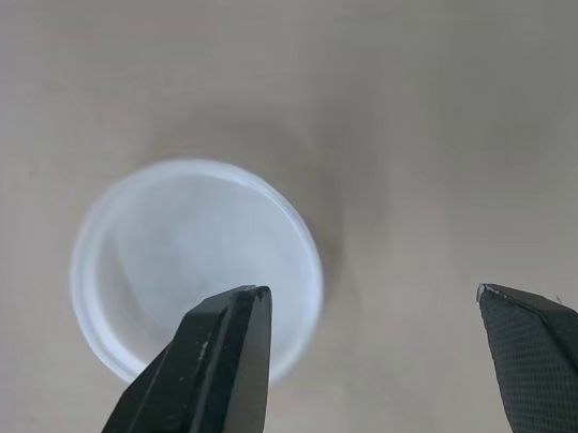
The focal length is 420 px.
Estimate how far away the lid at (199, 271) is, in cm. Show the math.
True size ~ 7.6 cm
Edge pixels: (70, 269), (322, 273)
Apparent size = sqrt((322 - 70)**2 + (273 - 269)**2) = 252 px
Depth = focal length * true size / apparent size = 420 * 7.6 / 252 = 12.7 cm
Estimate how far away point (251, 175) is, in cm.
12.7
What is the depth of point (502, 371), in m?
0.09
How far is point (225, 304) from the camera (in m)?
0.08
